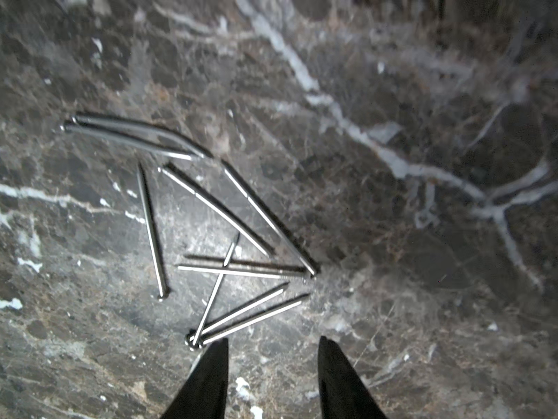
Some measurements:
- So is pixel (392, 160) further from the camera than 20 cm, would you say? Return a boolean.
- False
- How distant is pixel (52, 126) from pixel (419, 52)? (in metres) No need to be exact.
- Close to 0.18 m.
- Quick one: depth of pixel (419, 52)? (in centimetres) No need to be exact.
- 10 cm.
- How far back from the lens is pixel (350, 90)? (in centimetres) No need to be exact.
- It's roughly 10 cm from the lens.
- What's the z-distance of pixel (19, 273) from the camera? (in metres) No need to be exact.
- 0.15 m, roughly.
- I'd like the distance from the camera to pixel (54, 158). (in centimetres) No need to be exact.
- Its depth is about 13 cm.
